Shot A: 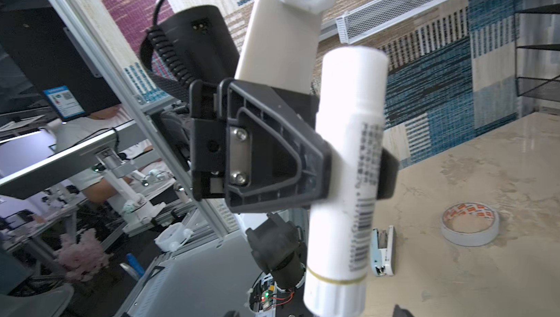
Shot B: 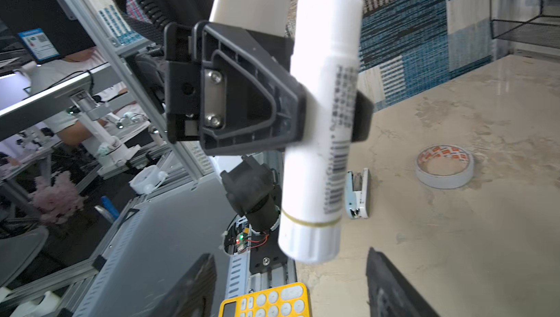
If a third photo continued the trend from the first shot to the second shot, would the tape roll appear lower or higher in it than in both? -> higher
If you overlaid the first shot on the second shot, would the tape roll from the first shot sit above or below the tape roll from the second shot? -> below
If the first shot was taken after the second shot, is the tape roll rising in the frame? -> no
